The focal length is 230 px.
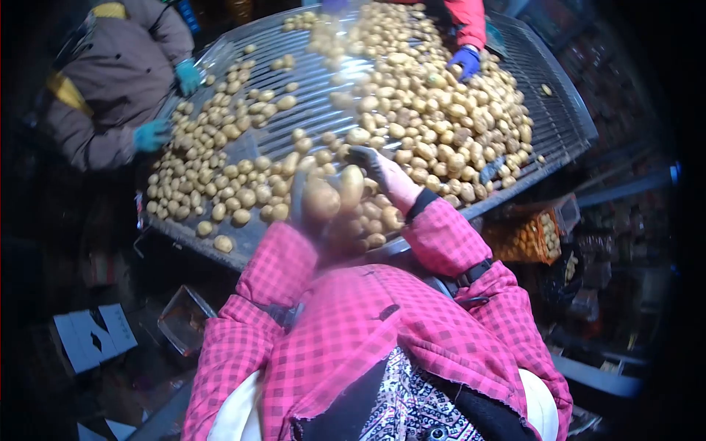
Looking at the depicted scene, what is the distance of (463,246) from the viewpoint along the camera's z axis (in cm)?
30.7

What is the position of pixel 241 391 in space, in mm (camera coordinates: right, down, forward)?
(-96, 168, 156)

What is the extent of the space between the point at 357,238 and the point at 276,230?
244 millimetres

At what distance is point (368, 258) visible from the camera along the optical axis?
539mm

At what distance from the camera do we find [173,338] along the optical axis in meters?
0.682

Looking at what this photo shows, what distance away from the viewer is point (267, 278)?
32.4cm

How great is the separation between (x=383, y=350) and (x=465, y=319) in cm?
10.8

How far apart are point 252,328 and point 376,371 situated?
0.218m

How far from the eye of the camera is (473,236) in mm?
313

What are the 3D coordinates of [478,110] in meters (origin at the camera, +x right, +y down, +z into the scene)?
(0.408, -0.318, 0.521)

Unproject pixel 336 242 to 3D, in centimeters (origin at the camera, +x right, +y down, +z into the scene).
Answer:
(-0.9, 5.7, 53.4)

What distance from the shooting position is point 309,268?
0.365 m

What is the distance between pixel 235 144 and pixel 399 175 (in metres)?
0.510

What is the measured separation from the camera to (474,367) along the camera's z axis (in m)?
0.117

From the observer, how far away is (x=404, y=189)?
1.153 ft

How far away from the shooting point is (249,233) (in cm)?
56.3

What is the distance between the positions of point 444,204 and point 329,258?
304mm
